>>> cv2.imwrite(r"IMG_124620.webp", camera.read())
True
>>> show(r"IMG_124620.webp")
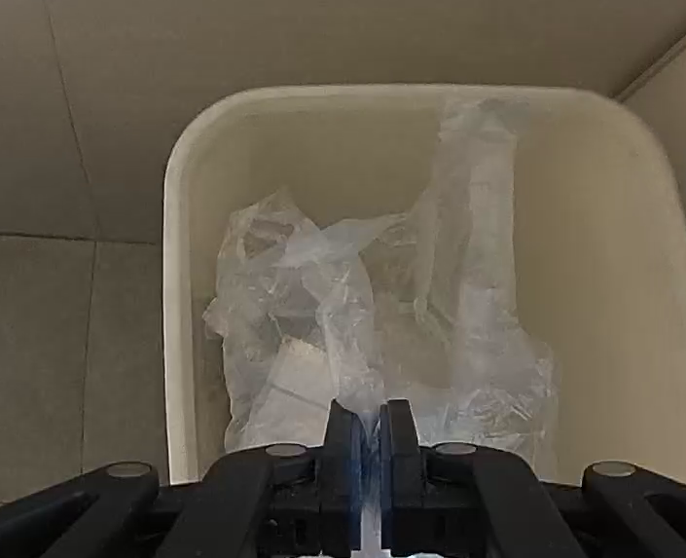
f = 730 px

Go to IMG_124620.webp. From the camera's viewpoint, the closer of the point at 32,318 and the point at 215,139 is the point at 215,139.
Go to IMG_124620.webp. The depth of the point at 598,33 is 34.6 cm.
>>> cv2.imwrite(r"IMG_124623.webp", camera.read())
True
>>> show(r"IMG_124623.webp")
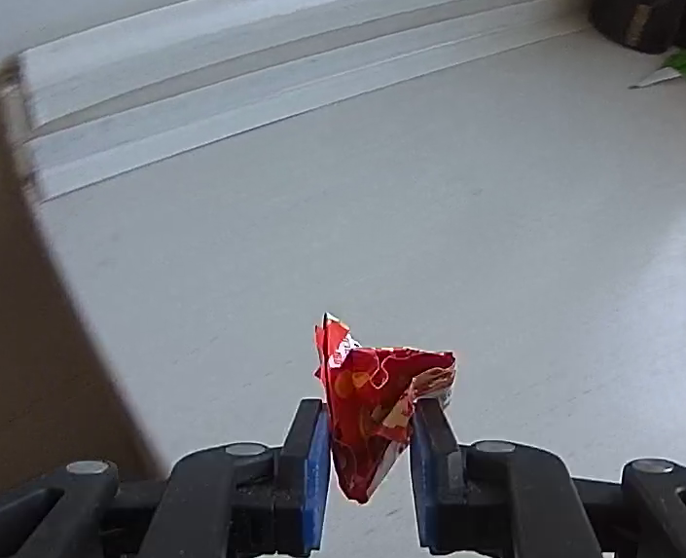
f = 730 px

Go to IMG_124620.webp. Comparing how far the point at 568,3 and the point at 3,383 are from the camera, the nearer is the point at 568,3.
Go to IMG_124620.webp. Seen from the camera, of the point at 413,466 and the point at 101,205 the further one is the point at 101,205.
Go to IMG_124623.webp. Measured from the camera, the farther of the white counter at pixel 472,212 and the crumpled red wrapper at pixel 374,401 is the white counter.
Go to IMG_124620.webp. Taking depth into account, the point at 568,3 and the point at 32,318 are 56.4 cm apart.
